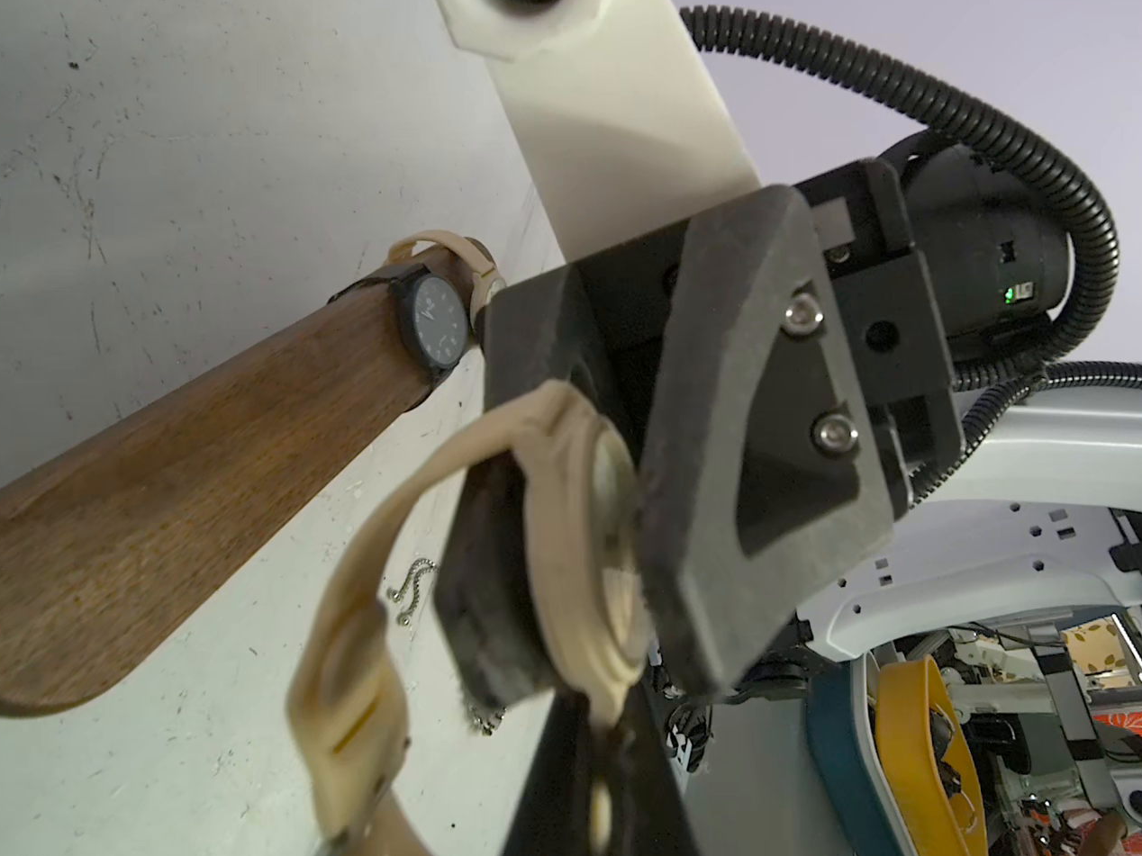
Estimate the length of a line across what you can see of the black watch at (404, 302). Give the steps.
True size ~ 5.2 cm
Endpoints: (370, 274), (464, 352)
Apparent size = sqrt((464 - 370)**2 + (352 - 274)**2) = 122 px
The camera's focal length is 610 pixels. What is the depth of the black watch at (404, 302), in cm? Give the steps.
Distance from the camera = focal length * true size / apparent size = 610 * 5.2 / 122 = 26.0 cm
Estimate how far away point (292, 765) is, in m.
0.25
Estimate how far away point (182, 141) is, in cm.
29.1
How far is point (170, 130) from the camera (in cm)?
28.8
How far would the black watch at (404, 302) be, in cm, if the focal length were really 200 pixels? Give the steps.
Distance from the camera = focal length * true size / apparent size = 200 * 5.2 / 122 = 8.5 cm
